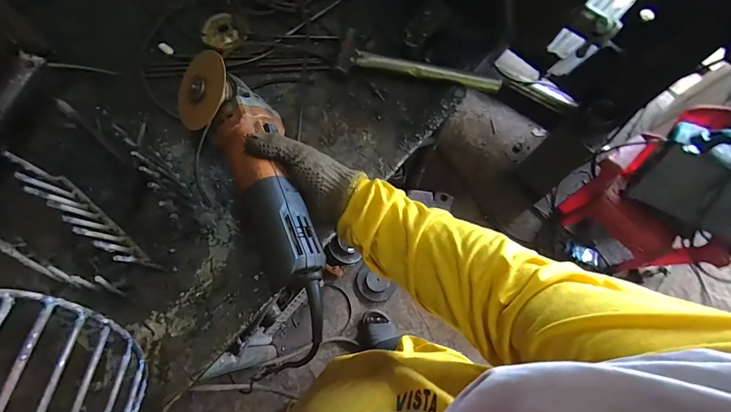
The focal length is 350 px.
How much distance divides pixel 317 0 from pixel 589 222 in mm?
1276

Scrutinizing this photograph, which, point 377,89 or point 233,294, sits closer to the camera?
point 233,294

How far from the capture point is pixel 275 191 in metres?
0.359

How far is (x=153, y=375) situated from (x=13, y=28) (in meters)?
0.519

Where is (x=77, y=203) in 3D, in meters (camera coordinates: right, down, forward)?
(-0.310, -0.003, 0.375)

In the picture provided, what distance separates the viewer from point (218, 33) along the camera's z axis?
1.772 feet

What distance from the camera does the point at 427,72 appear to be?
50.2 cm

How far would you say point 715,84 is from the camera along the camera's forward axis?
4.159 feet

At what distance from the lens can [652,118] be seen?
1.578 meters

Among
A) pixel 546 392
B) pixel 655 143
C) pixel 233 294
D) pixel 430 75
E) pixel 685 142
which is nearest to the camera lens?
pixel 546 392

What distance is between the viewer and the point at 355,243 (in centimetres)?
36.7

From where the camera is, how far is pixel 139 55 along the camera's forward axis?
522 millimetres

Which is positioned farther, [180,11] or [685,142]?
[685,142]

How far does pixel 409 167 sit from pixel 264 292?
0.971 meters

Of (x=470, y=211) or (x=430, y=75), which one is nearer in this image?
(x=430, y=75)

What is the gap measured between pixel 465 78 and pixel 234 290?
418mm

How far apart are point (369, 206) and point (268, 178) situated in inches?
4.32

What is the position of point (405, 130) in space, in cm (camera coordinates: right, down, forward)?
(5.8, -11.0, 50.6)

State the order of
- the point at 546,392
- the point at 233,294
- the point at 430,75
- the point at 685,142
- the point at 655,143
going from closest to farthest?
the point at 546,392 → the point at 233,294 → the point at 430,75 → the point at 685,142 → the point at 655,143

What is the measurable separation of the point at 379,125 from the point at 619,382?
0.420 meters

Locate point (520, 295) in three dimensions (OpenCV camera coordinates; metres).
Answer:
(0.128, 0.074, 0.287)

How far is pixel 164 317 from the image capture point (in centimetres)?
40.7

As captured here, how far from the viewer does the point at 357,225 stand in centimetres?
36.4
